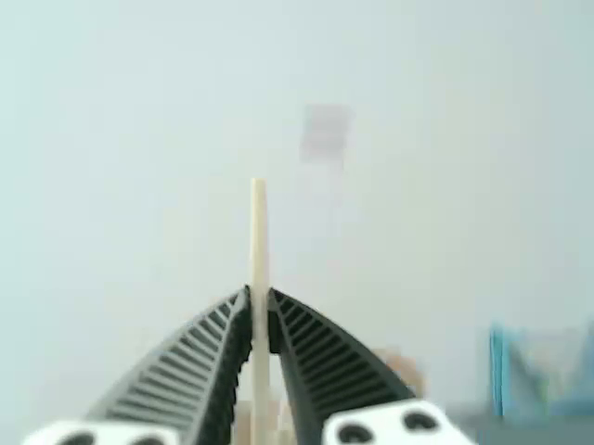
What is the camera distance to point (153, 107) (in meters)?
0.46

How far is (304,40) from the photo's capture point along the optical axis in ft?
1.57

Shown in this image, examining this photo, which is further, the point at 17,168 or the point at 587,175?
the point at 587,175

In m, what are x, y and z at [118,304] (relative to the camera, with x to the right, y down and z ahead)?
(-0.205, 0.091, 0.484)

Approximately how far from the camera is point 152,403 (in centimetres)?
7.9

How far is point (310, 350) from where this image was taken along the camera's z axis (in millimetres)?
97

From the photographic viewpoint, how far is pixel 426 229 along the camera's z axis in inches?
21.79

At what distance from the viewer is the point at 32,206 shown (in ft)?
1.48

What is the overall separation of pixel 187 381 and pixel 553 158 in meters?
0.62

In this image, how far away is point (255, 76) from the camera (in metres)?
0.48

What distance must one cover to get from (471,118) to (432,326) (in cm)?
28.2

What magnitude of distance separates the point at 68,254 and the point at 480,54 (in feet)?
1.77

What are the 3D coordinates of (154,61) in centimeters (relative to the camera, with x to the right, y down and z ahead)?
(-15.2, -17.6, 45.1)

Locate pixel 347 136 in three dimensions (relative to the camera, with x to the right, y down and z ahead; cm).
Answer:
(6.3, -10.9, 51.2)

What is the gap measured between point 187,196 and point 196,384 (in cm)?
42.1

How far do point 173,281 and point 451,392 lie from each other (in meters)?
0.42

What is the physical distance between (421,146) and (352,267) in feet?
0.58

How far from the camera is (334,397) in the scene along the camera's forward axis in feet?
0.27

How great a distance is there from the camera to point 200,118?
47.4 cm
